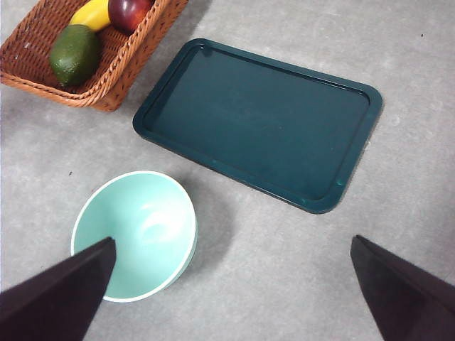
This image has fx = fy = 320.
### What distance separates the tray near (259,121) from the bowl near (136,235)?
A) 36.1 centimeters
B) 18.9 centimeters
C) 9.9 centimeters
B

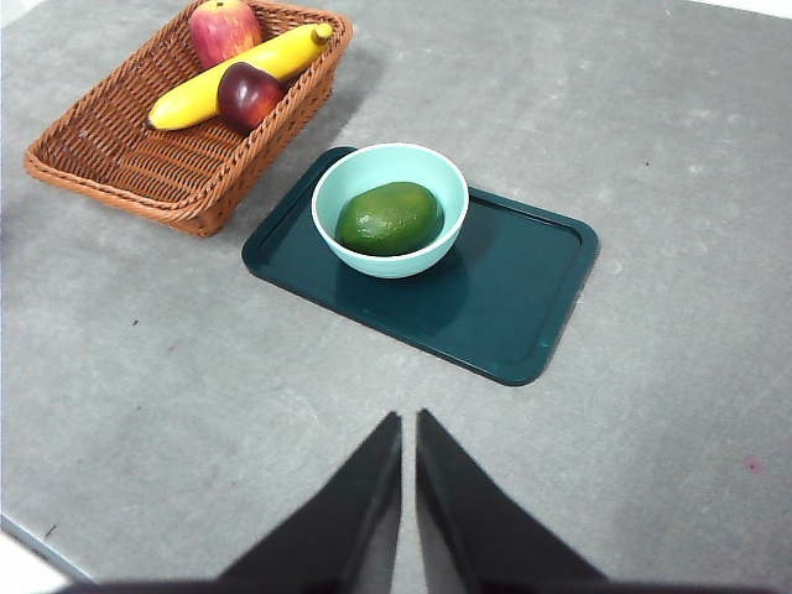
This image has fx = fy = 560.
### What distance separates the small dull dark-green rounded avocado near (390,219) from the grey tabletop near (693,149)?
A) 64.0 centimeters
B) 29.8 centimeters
B

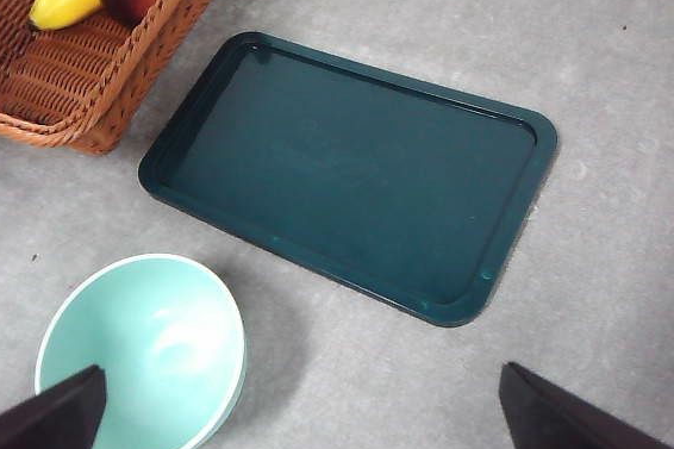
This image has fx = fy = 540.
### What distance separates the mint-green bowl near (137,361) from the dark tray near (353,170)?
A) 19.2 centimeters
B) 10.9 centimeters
A

